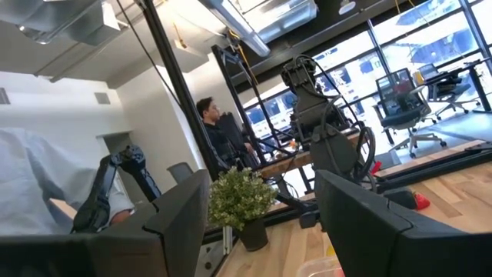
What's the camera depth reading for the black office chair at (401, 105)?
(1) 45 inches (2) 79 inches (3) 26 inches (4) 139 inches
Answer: (4) 139 inches
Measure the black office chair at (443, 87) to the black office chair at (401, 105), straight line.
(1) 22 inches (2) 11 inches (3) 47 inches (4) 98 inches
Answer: (3) 47 inches
